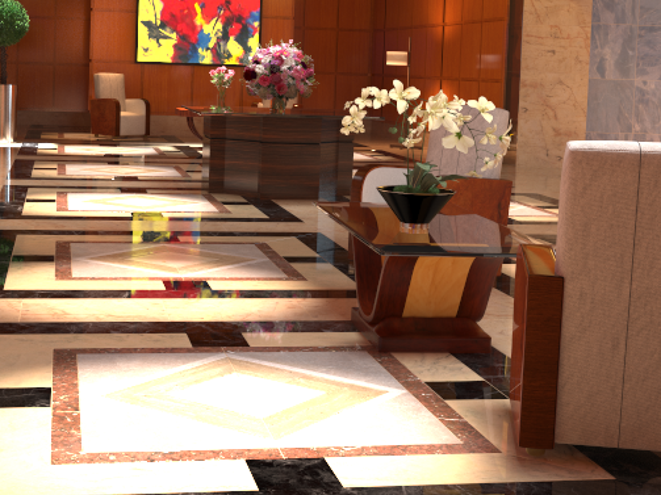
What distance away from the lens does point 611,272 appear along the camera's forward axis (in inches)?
134

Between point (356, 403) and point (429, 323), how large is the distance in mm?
948

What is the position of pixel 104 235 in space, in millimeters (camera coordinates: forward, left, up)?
(7606, 1484, 77)

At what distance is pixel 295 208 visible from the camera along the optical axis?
9521 mm

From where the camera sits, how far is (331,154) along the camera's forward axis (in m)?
10.4

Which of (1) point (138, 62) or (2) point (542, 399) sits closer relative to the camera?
(2) point (542, 399)

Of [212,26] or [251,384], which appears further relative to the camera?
[212,26]

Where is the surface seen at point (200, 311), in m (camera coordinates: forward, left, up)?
(5.42, 0.60, -0.30)

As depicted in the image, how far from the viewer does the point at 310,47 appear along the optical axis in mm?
20812

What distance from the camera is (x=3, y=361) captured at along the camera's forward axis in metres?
4.38

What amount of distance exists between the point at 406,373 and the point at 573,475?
3.72 ft

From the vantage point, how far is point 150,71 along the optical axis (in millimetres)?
18086

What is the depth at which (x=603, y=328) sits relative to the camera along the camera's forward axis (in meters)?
3.45

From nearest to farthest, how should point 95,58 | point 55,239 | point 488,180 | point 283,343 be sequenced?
point 283,343 < point 488,180 < point 55,239 < point 95,58

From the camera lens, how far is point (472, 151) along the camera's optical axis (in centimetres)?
650

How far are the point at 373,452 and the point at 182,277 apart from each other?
2862 mm

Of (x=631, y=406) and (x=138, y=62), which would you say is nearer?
(x=631, y=406)

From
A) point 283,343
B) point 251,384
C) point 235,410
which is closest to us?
point 235,410

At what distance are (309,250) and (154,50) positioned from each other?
37.3 ft

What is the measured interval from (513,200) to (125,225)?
13.5ft

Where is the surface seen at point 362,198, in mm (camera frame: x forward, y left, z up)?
(6668, -179, 280)

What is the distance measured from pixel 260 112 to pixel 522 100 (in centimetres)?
541

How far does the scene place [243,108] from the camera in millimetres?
10921
